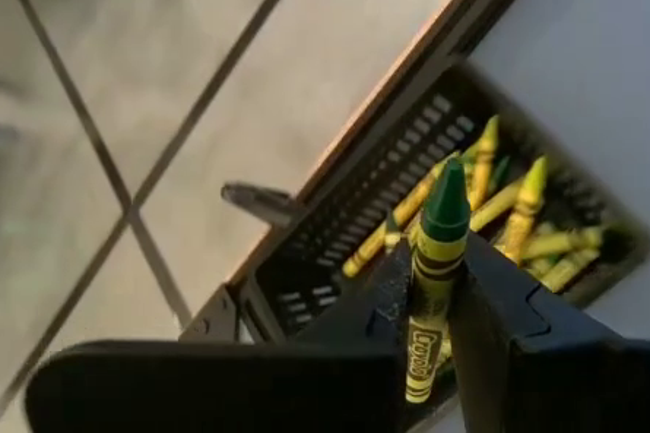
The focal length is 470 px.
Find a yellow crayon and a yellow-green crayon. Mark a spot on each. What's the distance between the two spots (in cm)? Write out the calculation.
Yellow crayon: pixel (487, 142), depth: about 22.3 cm
Yellow-green crayon: pixel (577, 240), depth: about 19.7 cm
Difference in the image plane: about 5.3 cm
Depth difference = 22.3 - 19.7 = 2.6 cm
Total distance = sqrt(difference in the image plane^2 + depth difference^2) = sqrt(5.3^2 + 2.6^2) = 5.9 cm
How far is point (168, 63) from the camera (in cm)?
185.2
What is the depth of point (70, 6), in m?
2.42
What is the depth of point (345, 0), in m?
1.46
